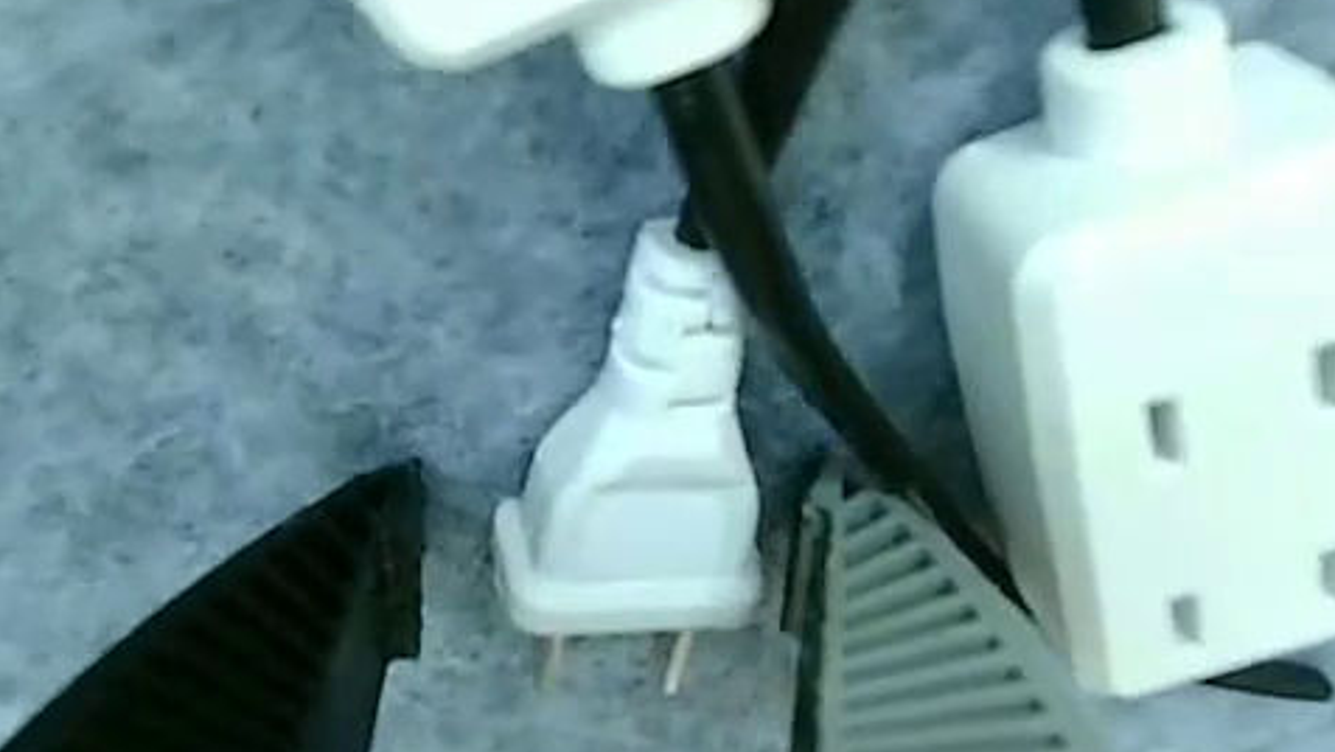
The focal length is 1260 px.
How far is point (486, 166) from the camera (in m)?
0.10
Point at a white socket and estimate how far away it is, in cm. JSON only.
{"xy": [1179, 374], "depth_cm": 9.1}
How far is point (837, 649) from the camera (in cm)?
9.7
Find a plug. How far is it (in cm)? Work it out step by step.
Pixel: (635, 486)
Edges: (558, 418), (758, 521)
Apparent size = √((758 - 558)² + (521 - 418)²) = 225 px
Real size ≈ 2.0 cm
Distance from the camera = focal length × real size / apparent size = 1260 × 2.0 / 225 = 11.2 cm
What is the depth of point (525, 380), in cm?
11.1
